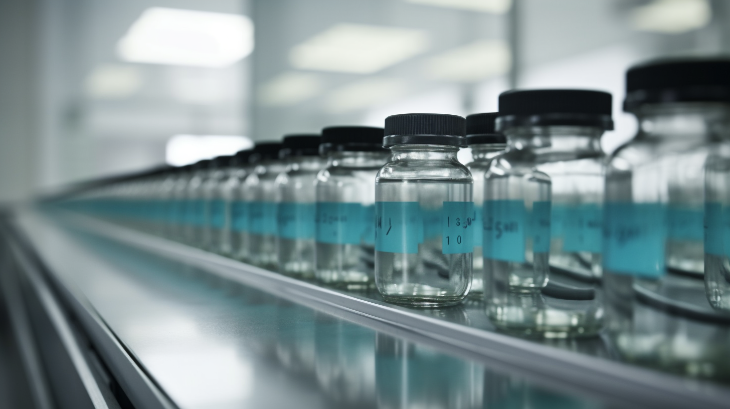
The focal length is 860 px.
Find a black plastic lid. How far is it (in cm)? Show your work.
Location: (555, 108)
Edges: (499, 110), (610, 108)
Size in the image = √((610 − 499)² + (110 − 108)²) = 111 px
Actual size ≈ 3.7 cm
Distance = focal length × actual size / size in the image = 860 × 3.7 / 111 = 28.7 cm
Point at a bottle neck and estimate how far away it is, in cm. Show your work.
Location: (554, 142)
Edges: (507, 142), (600, 143)
Size in the image = √((600 − 507)² + (143 − 142)²) = 93 px
Actual size ≈ 3.2 cm
Distance = focal length × actual size / size in the image = 860 × 3.2 / 93 = 29.6 cm
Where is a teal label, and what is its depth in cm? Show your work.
Location: (634, 239)
Edges: (633, 203), (637, 275)
Size in the image = √((637 − 633)² + (275 − 203)²) = 72 px
Actual size ≈ 2.2 cm
Distance = focal length × actual size / size in the image = 860 × 2.2 / 72 = 26.3 cm
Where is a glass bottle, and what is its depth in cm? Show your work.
Location: (554, 217)
Edges: (539, 335), (554, 89)
Size in the image = √((554 − 539)² + (335 − 89)²) = 246 px
Actual size ≈ 8.5 cm
Distance = focal length × actual size / size in the image = 860 × 8.5 / 246 = 29.7 cm
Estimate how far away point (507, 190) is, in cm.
30.1
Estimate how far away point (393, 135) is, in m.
0.356
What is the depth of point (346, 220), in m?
0.403
